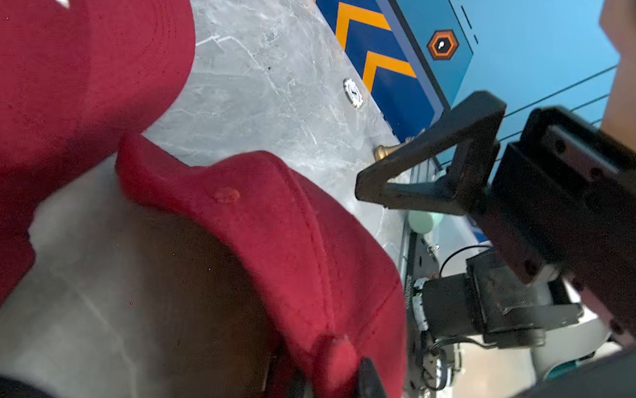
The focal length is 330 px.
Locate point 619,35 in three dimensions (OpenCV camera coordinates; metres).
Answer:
(0.092, -0.047, 0.094)

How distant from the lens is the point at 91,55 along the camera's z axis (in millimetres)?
159

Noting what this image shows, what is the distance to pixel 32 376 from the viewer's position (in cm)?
13.8

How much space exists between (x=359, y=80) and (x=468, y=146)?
1.161 feet

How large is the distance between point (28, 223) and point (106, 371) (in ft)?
0.22

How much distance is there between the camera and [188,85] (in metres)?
0.24

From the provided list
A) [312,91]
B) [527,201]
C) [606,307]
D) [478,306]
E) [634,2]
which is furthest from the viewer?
[312,91]

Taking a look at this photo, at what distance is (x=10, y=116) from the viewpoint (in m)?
0.11

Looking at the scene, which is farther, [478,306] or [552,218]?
[478,306]

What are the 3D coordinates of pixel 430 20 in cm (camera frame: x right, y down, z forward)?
(17.4, -25.7, 49.0)

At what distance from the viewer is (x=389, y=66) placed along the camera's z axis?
0.55 m

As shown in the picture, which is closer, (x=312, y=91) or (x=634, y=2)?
(x=634, y=2)

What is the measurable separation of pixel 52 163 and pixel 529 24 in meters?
0.56

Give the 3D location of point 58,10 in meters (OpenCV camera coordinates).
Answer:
(-0.097, -0.067, 0.130)

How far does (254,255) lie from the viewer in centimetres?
9.7

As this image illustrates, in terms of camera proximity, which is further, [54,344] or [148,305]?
[148,305]

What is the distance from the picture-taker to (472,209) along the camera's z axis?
18.9 centimetres

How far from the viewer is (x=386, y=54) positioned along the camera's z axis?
542mm

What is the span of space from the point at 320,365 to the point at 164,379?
0.12m

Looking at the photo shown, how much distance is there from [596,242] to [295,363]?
0.12 metres

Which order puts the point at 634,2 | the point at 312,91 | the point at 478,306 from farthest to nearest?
the point at 312,91, the point at 478,306, the point at 634,2

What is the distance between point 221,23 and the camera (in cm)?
28.4

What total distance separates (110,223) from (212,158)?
0.08 metres
